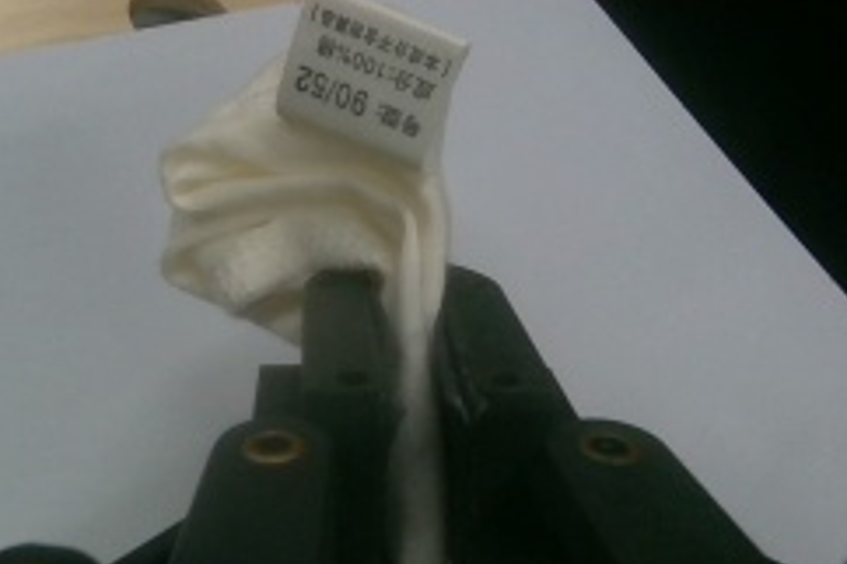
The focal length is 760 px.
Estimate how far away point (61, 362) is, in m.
0.239
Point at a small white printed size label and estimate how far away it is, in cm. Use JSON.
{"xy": [372, 64], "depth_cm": 10.2}
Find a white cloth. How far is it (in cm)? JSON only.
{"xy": [295, 204], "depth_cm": 11.2}
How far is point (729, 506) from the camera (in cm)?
31.0
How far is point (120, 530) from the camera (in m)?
0.222
